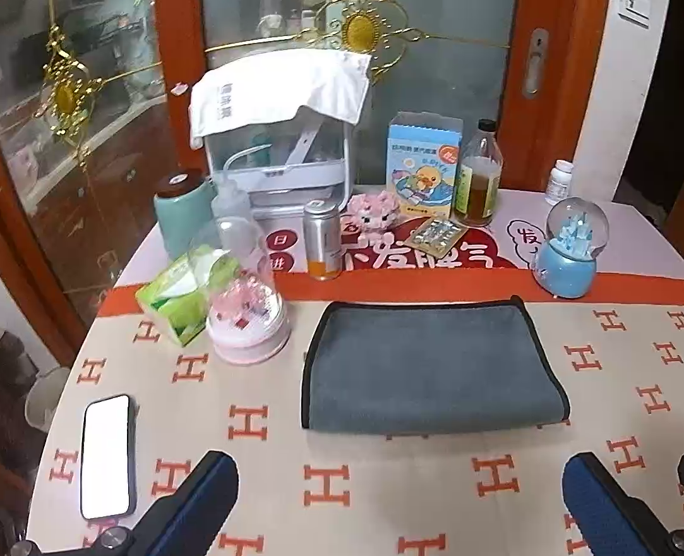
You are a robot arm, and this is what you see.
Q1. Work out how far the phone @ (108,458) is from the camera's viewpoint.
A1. 36.1 cm

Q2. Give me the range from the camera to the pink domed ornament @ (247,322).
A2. 45.9 cm

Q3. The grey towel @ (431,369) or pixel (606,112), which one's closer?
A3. The grey towel @ (431,369)

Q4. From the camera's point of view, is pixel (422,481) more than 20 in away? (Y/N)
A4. N

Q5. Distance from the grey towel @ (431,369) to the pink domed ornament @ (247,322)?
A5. 22.5 cm

